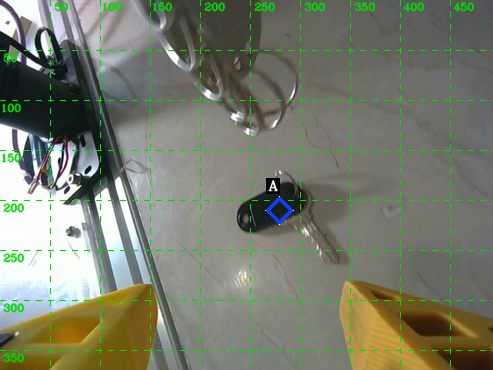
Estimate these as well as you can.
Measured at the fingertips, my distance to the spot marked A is 9.7 cm.
